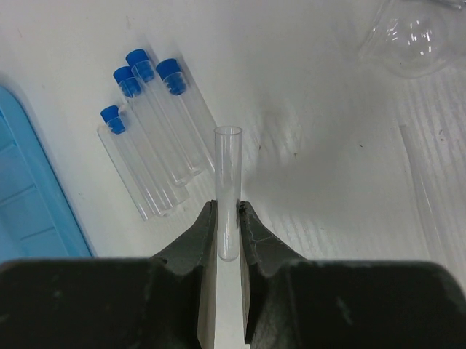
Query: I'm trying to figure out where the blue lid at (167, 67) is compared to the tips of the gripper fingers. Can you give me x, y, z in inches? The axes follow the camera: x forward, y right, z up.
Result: (0.5, -1.4, 3.1)
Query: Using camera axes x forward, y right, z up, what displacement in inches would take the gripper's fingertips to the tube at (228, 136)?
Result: (0.5, 0.0, 1.5)
